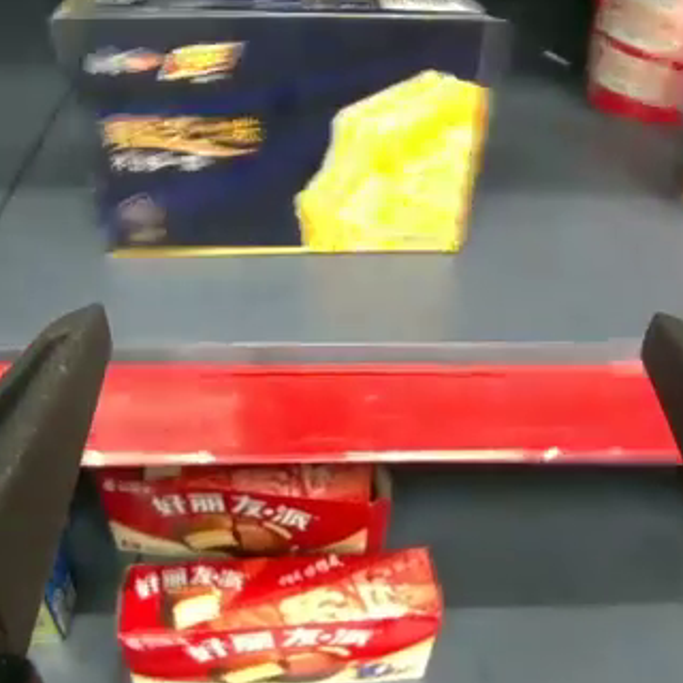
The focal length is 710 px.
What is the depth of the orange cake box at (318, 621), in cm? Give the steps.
Physical size ≈ 23.8 cm
Edge pixels: (120, 634), (440, 614)
Size in pixels = √((440 − 120)² + (634 − 614)²) = 321 px
Depth = focal length × physical size ÷ size in pixels = 710 × 23.8 ÷ 321 = 52.6 cm
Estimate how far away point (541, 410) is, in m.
0.297
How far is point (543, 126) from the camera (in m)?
0.456
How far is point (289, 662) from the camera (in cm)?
55.1
